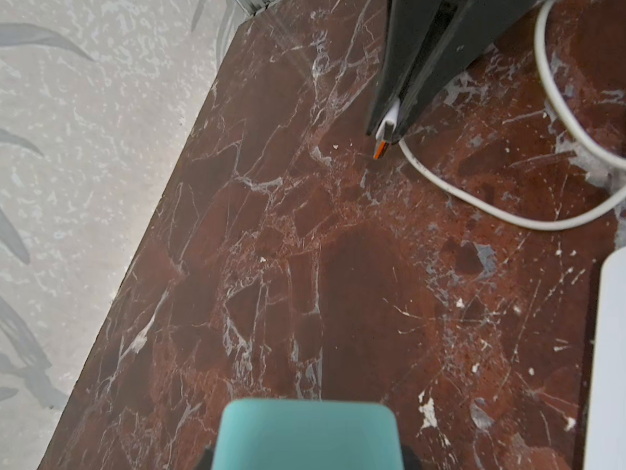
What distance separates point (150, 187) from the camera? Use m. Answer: 0.503
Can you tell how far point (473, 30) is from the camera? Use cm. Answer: 14.0
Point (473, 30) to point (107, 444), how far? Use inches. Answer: 15.3
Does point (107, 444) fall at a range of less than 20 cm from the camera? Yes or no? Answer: no
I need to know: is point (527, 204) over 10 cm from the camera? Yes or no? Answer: yes
